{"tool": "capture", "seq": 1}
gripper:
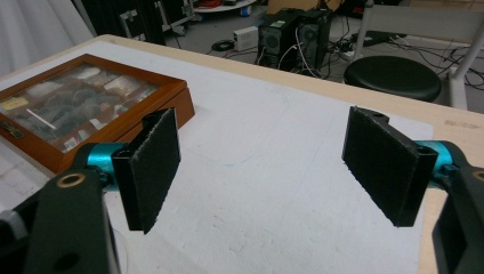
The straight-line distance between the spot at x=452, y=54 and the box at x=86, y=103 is 235.0 cm.
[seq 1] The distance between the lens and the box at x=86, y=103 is 35.7 cm.
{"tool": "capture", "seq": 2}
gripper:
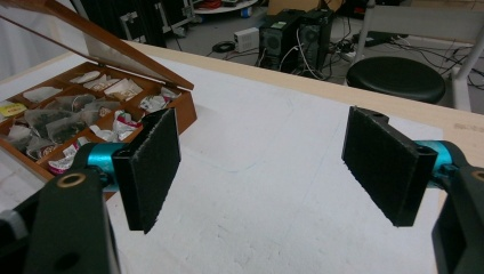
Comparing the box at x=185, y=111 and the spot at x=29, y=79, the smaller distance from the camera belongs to the box at x=185, y=111.
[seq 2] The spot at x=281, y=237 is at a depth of 24.4 cm.
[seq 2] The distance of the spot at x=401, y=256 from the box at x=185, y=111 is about 30.2 cm.
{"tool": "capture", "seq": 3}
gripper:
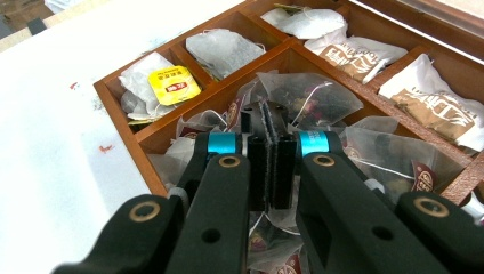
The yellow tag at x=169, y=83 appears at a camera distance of 16.6 cm.
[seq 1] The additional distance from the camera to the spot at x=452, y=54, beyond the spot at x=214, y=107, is 139.4 cm.
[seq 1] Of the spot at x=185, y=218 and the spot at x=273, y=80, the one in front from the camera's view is the spot at x=185, y=218.
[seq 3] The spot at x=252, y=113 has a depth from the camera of 11.5 cm.
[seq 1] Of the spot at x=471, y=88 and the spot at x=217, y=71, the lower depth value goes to the spot at x=217, y=71.
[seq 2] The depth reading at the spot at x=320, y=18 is 160.2 cm.
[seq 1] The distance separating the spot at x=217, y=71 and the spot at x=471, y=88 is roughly 186.2 cm.
